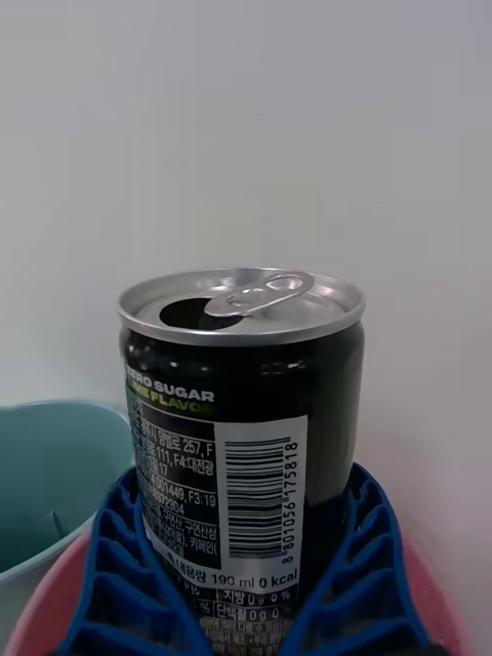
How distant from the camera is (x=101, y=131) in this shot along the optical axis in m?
0.224

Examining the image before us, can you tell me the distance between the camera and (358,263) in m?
0.188

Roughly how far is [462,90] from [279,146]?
7.6 centimetres

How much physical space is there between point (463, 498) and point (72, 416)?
261mm

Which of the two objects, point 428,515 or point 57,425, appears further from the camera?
point 57,425

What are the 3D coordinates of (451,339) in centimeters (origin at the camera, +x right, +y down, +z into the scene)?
(9.3, 0.4, 17.8)

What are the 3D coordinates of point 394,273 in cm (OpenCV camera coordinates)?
(6.9, -2.6, 18.2)

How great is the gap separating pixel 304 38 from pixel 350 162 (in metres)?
0.055

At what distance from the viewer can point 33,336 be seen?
305 millimetres

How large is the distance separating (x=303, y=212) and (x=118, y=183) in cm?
11.0

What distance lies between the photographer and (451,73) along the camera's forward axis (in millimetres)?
157

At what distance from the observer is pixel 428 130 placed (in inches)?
6.43

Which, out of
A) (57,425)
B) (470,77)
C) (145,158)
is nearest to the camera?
(470,77)

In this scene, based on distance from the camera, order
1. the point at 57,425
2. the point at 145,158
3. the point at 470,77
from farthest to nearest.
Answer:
the point at 57,425 > the point at 145,158 > the point at 470,77

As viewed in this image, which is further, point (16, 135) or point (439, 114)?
point (16, 135)

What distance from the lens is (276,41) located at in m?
0.175

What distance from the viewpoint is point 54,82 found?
0.227 meters

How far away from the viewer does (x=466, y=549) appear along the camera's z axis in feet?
0.646

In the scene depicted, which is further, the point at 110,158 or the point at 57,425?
the point at 57,425

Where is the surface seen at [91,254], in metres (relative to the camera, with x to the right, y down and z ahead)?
(-0.095, -0.048, 0.254)

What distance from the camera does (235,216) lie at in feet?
0.676

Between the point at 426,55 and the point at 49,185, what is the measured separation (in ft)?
0.710

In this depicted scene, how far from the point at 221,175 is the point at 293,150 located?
38 mm
